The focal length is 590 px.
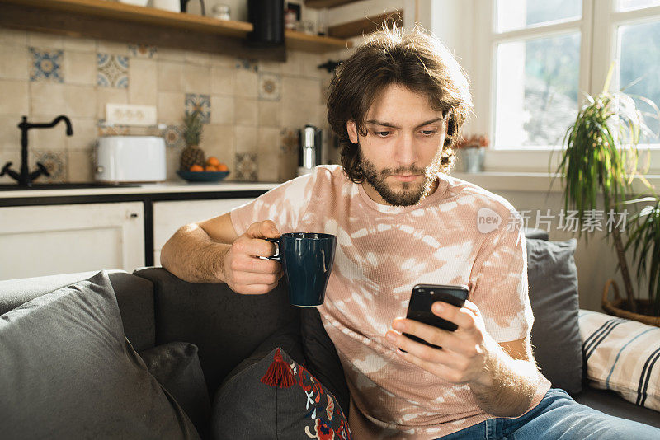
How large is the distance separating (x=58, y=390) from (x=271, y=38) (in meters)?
2.87

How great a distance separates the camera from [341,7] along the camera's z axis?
385cm

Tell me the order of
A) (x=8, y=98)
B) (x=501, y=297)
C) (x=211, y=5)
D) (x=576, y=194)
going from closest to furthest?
(x=501, y=297)
(x=576, y=194)
(x=8, y=98)
(x=211, y=5)

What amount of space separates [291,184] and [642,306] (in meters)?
1.64

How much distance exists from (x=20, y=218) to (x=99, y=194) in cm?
32

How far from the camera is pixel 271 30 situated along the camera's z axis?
3.39 metres

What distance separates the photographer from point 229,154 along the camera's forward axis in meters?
3.66

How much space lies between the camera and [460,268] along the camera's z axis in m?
1.28

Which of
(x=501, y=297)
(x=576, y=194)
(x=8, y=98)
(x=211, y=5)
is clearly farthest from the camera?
(x=211, y=5)

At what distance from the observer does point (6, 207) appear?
7.85 ft

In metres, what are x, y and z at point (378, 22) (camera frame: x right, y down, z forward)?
(0.29, -1.17, 3.51)

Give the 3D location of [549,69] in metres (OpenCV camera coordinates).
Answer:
(1.09, -0.75, 2.96)

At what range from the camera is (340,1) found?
3.74 meters

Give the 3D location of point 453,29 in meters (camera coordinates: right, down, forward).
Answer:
(0.67, -1.04, 3.24)

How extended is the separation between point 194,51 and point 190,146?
569mm

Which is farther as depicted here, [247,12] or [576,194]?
[247,12]

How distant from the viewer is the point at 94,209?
8.47 ft

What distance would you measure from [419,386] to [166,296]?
1.91 ft

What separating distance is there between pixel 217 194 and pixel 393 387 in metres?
1.87

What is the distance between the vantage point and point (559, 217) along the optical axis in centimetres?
271

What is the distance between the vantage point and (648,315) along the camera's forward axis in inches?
86.7

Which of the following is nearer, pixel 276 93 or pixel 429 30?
pixel 429 30
